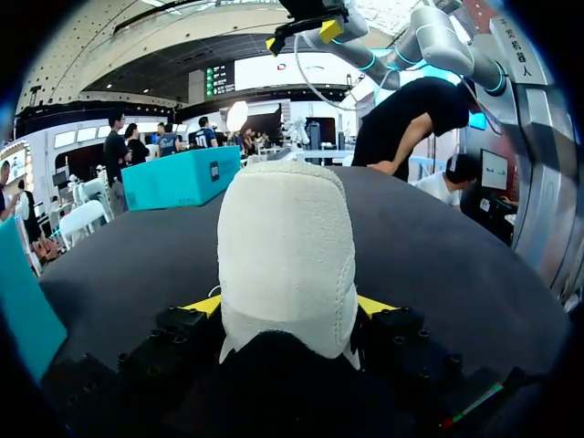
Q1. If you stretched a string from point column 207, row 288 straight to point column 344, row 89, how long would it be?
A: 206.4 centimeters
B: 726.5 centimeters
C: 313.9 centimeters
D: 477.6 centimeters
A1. B

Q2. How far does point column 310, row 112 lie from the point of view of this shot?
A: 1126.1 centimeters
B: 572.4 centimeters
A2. B

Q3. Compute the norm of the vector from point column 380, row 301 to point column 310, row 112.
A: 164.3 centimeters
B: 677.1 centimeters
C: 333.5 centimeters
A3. B

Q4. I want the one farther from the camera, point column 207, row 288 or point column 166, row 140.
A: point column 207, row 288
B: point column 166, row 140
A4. B

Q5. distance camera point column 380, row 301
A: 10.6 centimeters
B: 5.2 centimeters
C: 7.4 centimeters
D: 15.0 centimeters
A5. D

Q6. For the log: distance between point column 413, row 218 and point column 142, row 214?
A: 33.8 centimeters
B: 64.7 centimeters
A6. B

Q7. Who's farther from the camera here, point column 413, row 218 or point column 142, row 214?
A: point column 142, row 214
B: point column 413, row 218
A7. A

